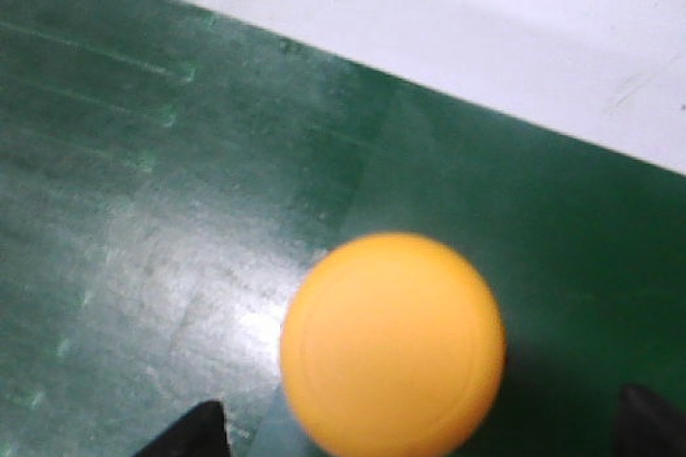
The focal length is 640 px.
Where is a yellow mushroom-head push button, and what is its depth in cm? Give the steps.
Location: (390, 342)
Edges: (280, 351), (503, 351)
Span in the image = 503 - 280 = 223 px
True span ~ 3.6 cm
Distance from the camera = focal length * true span / span in the image = 640 * 3.6 / 223 = 10.3 cm
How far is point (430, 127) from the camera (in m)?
0.192
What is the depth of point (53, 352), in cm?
18.3
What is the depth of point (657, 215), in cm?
18.6
